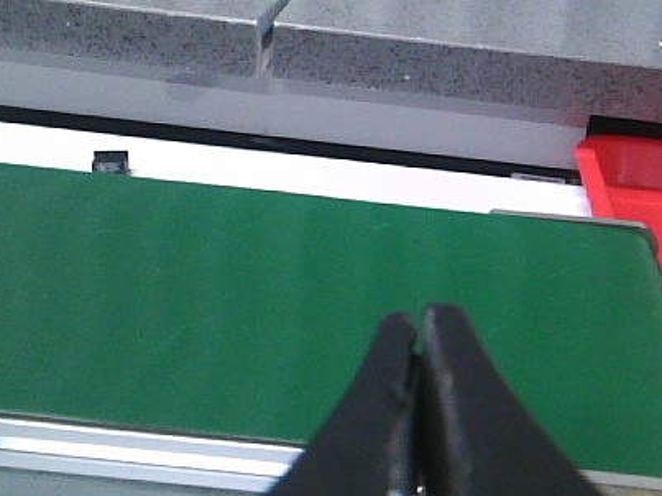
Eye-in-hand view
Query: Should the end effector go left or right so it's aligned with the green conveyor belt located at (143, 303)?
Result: left
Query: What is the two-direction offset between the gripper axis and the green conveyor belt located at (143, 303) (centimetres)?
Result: 10.4 centimetres left, then 8.5 centimetres down
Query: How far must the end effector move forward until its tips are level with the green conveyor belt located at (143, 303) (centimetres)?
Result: 16.1 centimetres
